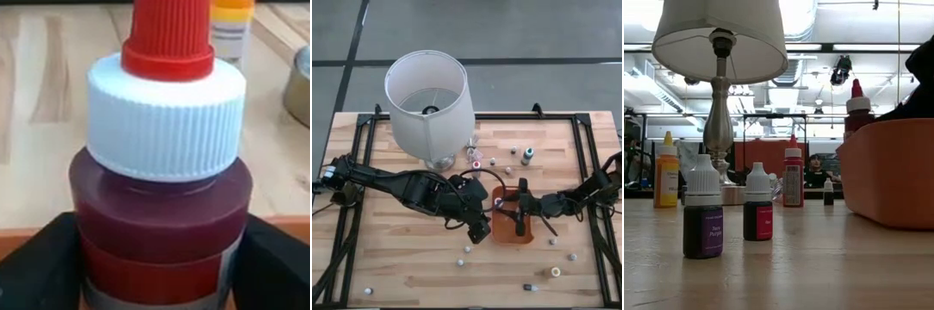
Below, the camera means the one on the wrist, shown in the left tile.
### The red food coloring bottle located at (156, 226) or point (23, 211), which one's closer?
red food coloring bottle located at (156, 226)

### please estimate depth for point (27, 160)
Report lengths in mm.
289

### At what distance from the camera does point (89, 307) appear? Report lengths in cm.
10

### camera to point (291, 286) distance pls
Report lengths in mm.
81

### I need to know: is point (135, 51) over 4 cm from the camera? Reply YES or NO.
YES.

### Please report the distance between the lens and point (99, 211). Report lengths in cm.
8

